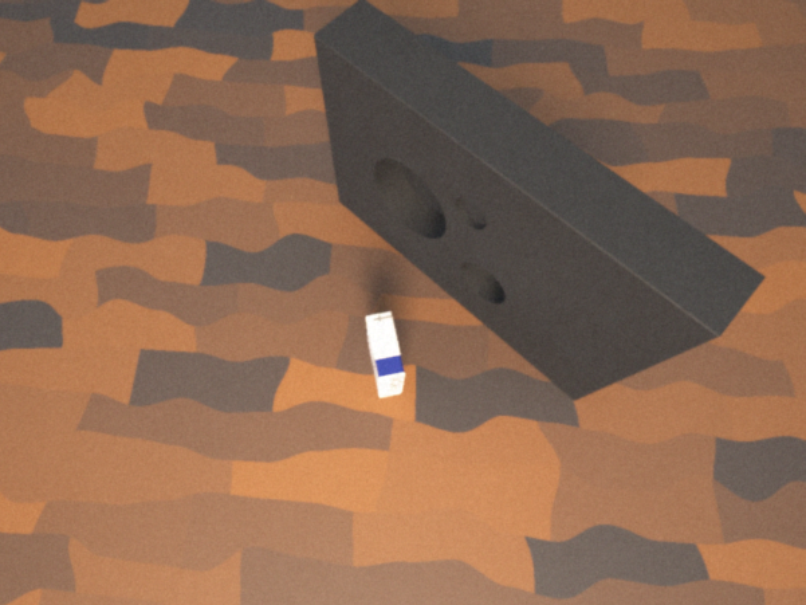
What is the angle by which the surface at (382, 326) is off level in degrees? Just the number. 0
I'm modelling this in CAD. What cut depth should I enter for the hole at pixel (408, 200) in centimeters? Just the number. 1.9
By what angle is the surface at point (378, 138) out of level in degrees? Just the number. 90
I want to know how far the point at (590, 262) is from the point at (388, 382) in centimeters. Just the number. 11.2
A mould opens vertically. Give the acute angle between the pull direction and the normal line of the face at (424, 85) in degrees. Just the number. 0
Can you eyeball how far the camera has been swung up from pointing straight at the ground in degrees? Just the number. 22
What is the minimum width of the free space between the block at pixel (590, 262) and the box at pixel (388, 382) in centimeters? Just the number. 4.7
